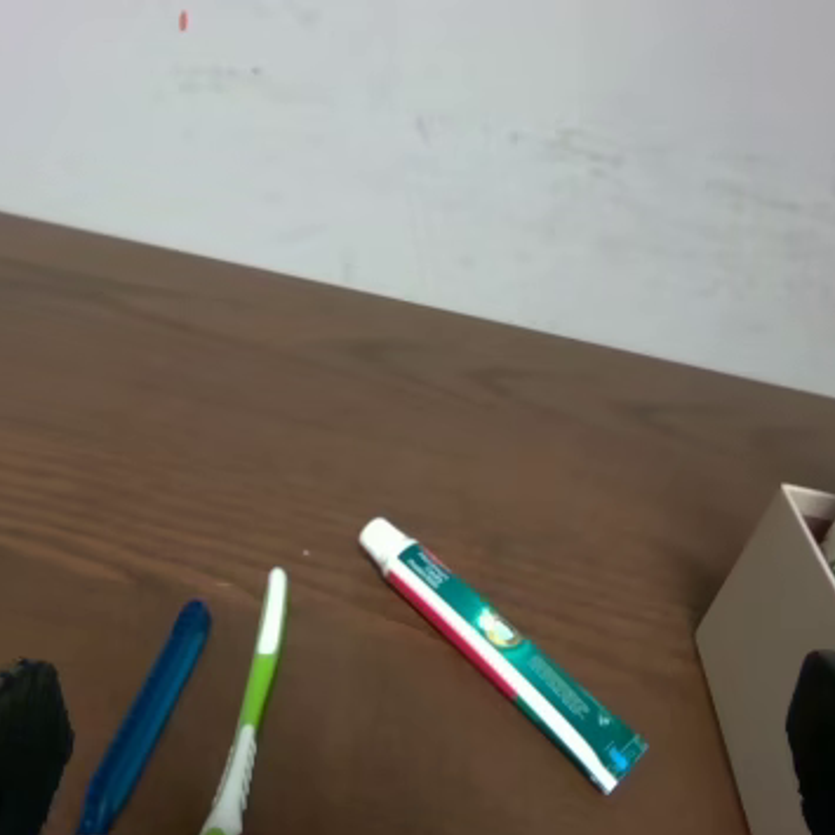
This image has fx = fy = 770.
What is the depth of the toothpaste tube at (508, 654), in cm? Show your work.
Actual size ≈ 14.4 cm
Endpoints: (372, 521), (626, 769)
Apparent size = √((626 − 372)² + (769 − 521)²) = 355 px
Distance from the camera = focal length × actual size / apparent size = 770 × 14.4 / 355 = 31.2 cm
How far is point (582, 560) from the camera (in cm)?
38.8
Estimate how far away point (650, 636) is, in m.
0.352
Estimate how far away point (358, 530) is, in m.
0.372
